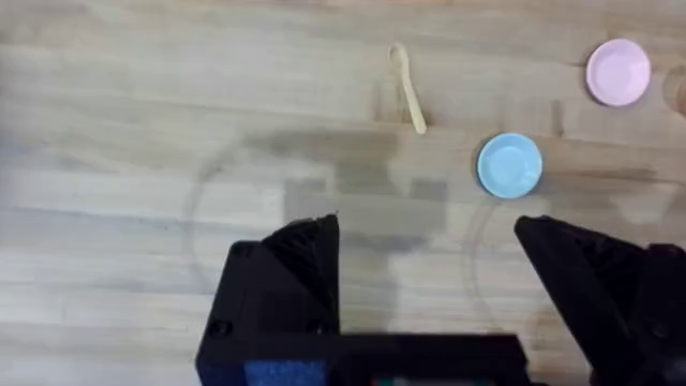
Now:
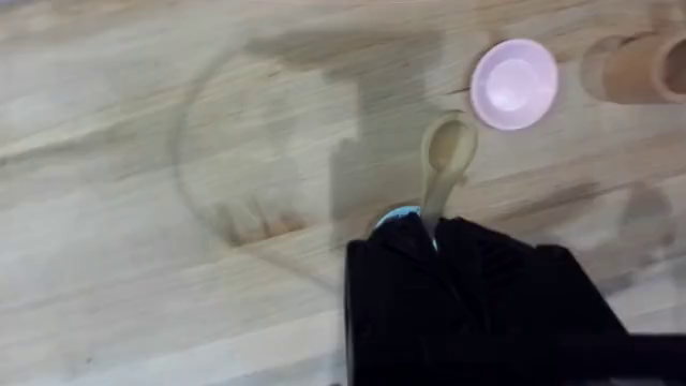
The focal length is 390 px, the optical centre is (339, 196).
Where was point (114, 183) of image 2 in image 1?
[305, 38]
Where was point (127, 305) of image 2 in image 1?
[270, 138]
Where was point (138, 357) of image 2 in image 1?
[259, 187]
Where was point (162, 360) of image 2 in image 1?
[277, 197]
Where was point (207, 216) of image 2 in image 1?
[363, 89]
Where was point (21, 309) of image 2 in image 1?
[186, 111]
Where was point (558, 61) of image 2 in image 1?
[651, 70]
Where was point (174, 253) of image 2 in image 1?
[326, 110]
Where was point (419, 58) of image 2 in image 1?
[557, 31]
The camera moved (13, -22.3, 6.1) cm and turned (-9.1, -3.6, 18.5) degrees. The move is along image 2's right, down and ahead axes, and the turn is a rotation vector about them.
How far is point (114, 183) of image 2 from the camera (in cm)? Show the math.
In image 1: (305, 38)
Lens distortion: small
Without the rotation = (305, 38) rotated by (9.1, 3.6, -18.5) degrees = (265, -20)
Disparity in y = -20 - 183 = -203 px
Pixels from centre = -20 - 196 = -216 px
Depth = (focal length * move down - pixels from centre * move ahead) / disparity = (390 * (-22.3) - (-216) * 6.1) / (-203) = (-8697 - (-1317.6)) / (-203) = -7379.4 / (-203) = 36.4 cm
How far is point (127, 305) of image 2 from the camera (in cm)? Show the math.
In image 1: (270, 138)
Lens distortion: small
Without the rotation = (270, 138) rotated by (9.1, 3.6, -18.5) degrees = (268, 97)
Disparity in y = 97 - 305 = -208 px
Pixels from centre = 97 - 196 = -99 px
Depth = (focal length * move down - pixels from centre * move ahead) / disparity = (390 * (-22.3) - (-99) * 6.1) / (-208) = (-8697 - (-603.9)) / (-208) = -8093.1 / (-208) = 38.9 cm
